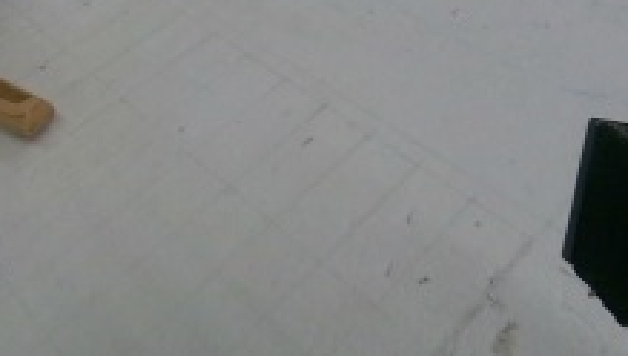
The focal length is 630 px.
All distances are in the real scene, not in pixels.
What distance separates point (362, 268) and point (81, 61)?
136 mm

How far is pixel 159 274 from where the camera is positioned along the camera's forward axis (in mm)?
184

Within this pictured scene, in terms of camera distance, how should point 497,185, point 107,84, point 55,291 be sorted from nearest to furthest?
point 55,291, point 497,185, point 107,84

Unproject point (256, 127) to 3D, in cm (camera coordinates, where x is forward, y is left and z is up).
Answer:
(21.8, 2.1, 1.8)

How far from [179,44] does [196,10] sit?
22 millimetres

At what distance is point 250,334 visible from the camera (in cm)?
17.5

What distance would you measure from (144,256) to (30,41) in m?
0.12

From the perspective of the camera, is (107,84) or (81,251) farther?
(107,84)

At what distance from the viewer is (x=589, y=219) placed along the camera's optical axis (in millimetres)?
95

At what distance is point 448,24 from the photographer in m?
0.25

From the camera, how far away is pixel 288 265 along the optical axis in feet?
0.62

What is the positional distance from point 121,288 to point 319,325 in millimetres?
58

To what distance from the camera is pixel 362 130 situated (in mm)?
218

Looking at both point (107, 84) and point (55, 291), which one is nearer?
point (55, 291)

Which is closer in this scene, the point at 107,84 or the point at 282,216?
the point at 282,216

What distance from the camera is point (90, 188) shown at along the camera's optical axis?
0.658 ft

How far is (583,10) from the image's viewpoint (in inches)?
10.09

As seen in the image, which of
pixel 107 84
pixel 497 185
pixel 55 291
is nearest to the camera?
pixel 55 291

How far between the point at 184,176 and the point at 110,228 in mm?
30

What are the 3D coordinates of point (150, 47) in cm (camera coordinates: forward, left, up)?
(24.1, 6.6, 5.2)

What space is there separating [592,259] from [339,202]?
11.0 cm

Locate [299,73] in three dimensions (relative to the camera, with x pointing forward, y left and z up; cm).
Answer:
(23.4, 0.6, 3.9)

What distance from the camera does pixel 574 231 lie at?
0.323 ft
